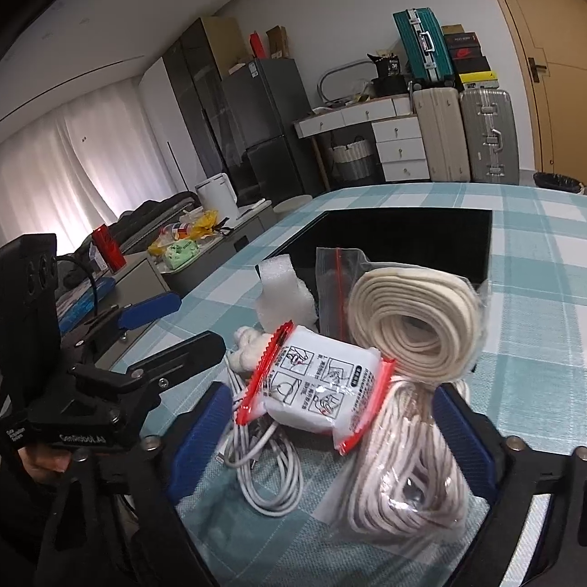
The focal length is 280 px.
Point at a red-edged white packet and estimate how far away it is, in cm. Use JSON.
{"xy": [317, 384], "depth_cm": 12.3}
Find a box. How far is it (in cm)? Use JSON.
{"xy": [445, 239], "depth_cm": 23.7}
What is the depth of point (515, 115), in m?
1.34
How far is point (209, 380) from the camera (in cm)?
23.8
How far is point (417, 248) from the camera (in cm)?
25.9
